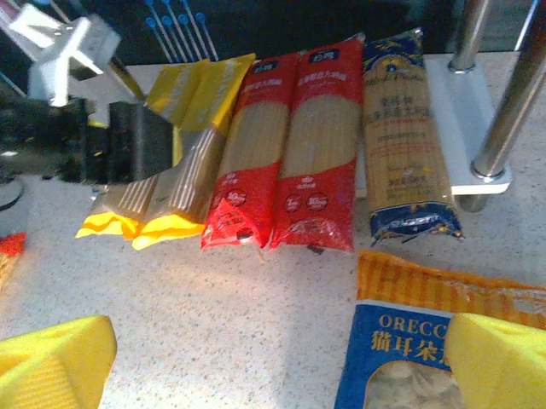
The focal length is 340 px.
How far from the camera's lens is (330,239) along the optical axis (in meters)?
0.309

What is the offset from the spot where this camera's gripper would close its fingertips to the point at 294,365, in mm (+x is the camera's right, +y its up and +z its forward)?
(19, -125, 244)

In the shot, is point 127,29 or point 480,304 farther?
point 127,29

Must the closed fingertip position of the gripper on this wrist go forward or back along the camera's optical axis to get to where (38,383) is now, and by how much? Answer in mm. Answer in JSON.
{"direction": "back", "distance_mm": 28}

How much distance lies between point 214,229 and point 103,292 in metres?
0.212

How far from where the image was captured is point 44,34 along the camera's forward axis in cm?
26.1

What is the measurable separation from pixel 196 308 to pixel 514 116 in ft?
1.191

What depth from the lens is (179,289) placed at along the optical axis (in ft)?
1.353

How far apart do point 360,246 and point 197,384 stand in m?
0.232

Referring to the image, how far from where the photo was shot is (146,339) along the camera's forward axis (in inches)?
15.28

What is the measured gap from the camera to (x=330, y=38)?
552 mm

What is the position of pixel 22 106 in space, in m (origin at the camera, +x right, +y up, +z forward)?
(-0.168, 0.068, 0.221)

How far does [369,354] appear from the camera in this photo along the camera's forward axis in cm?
29.0

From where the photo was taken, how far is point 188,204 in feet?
1.143

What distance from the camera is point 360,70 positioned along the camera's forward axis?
410 mm

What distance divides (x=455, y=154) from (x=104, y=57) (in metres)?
0.338

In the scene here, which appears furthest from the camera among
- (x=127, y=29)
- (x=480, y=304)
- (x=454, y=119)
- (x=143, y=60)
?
(x=143, y=60)

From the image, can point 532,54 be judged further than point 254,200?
No

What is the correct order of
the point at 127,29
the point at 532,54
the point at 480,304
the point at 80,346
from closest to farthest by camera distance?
the point at 80,346 → the point at 532,54 → the point at 480,304 → the point at 127,29

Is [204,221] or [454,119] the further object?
[454,119]

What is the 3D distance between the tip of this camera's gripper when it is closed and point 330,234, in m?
0.221

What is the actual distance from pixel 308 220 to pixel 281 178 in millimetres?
62

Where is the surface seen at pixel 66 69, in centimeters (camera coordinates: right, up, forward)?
(-15.0, 10.0, 23.8)

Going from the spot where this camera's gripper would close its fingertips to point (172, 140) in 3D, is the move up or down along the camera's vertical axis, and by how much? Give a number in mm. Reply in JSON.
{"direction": "up", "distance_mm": 93}

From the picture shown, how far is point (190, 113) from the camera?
0.437 m

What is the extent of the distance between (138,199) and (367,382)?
0.994 feet

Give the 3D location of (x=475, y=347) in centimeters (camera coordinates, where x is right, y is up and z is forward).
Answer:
(4.9, -3.4, 8.1)
